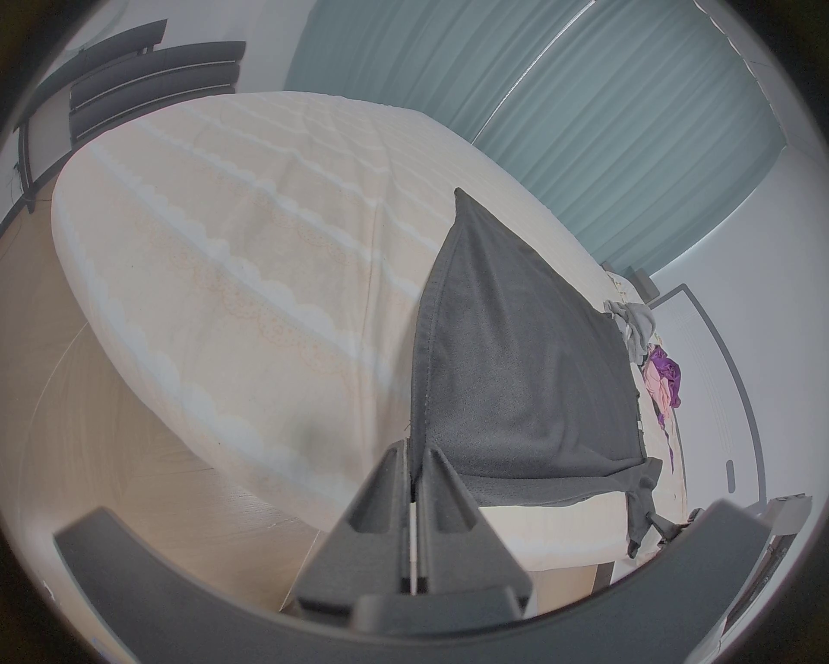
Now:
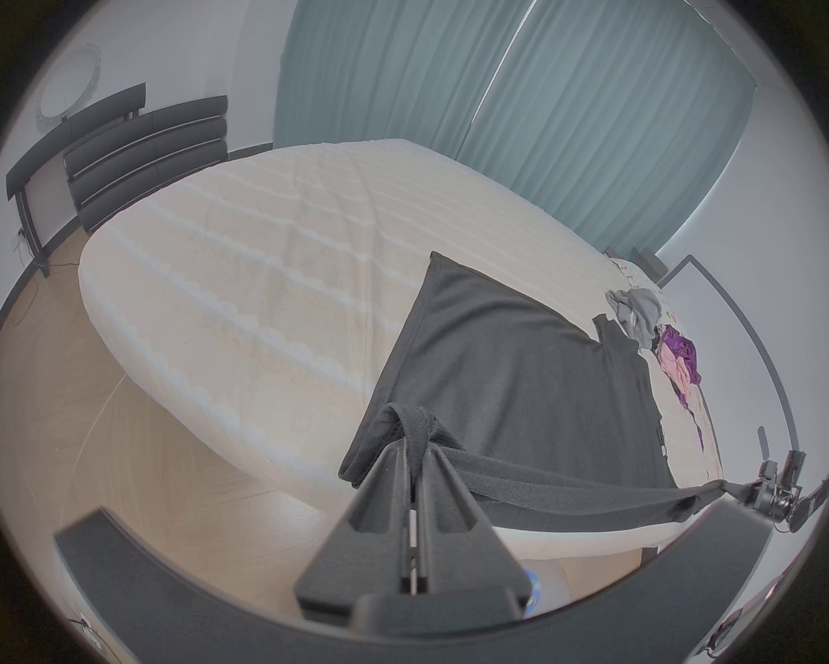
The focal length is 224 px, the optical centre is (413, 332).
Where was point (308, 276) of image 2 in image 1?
[304, 207]
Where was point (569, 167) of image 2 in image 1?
[582, 174]
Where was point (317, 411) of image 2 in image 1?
[292, 378]
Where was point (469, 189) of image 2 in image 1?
[485, 171]
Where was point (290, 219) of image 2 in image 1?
[293, 149]
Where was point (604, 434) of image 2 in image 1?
[604, 441]
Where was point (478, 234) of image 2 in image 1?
[494, 213]
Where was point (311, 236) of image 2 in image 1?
[314, 169]
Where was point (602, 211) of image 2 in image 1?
[607, 224]
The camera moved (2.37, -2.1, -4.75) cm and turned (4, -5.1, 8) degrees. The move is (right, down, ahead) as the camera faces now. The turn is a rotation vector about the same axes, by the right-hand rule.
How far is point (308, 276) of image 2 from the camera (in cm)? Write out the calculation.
Match in image 1: (304, 207)
Lens distortion: too large to triangulate
Estimated depth ≈ 23.1 cm
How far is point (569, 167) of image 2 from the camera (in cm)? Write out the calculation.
Match in image 1: (582, 174)
Lens distortion: too large to triangulate
Estimated depth ≈ 107.1 cm
